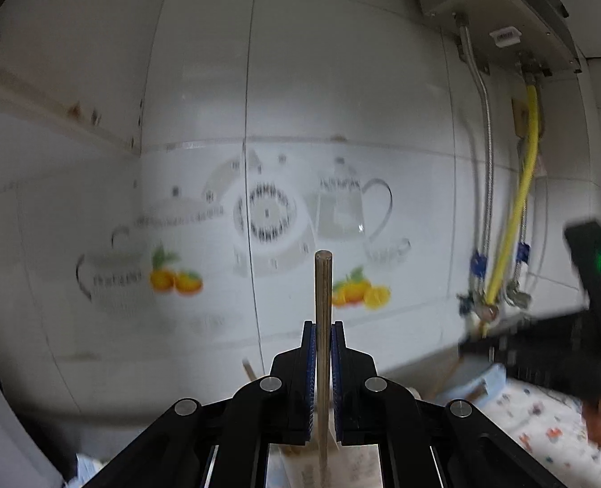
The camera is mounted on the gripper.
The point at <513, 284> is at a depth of 17.7 inches.
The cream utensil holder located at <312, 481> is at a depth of 9.9 inches.
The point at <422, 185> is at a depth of 15.0 inches.
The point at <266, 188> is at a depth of 12.5 inches.
